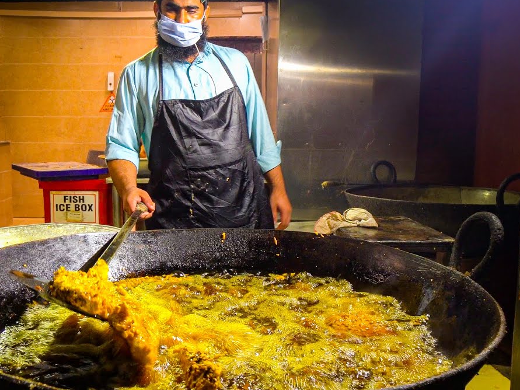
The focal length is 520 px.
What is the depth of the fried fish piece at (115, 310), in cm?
97.6
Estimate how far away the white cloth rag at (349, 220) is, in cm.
220.9
